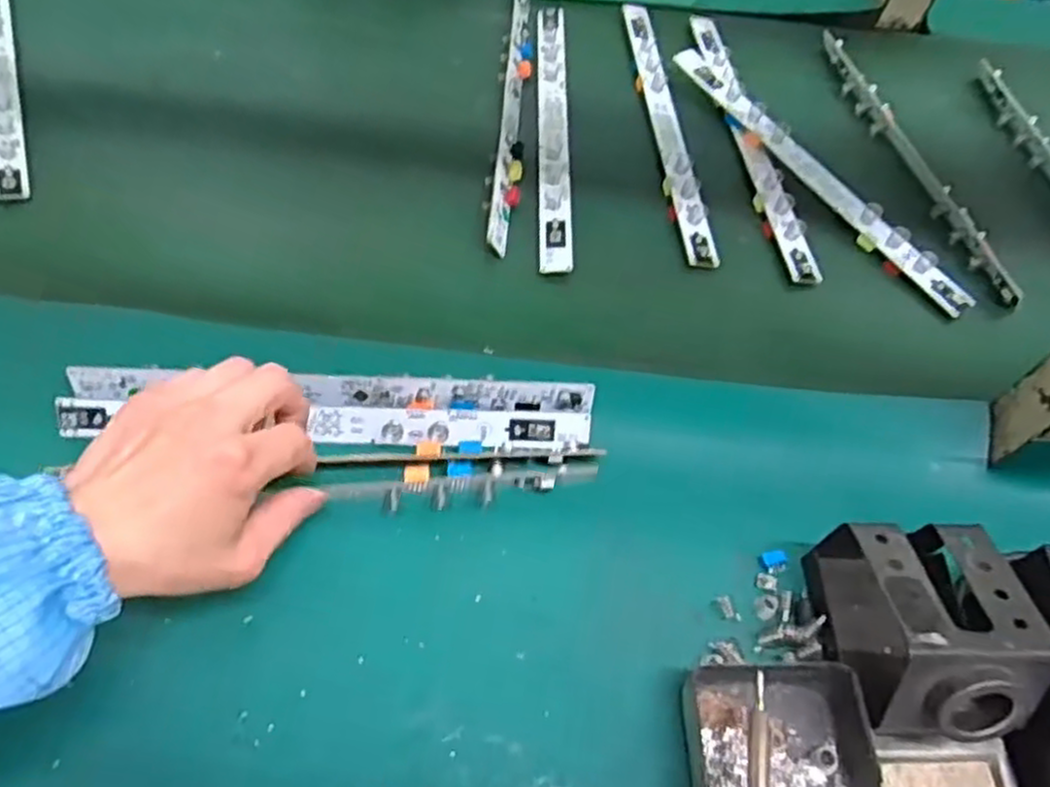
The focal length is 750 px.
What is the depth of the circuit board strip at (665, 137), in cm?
57.4
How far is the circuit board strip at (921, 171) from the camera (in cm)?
57.0
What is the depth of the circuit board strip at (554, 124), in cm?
56.3
